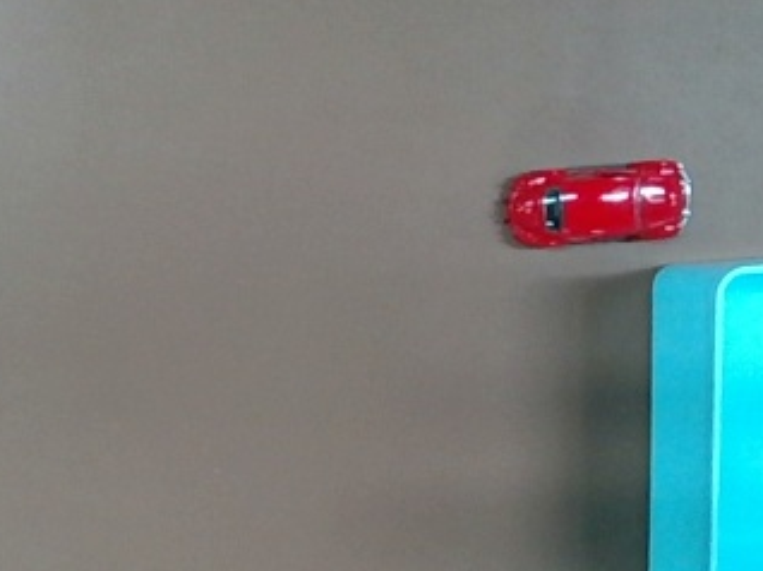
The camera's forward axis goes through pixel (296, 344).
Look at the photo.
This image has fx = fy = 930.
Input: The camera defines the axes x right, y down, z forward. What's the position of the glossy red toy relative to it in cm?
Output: 18.4, -8.4, 54.6
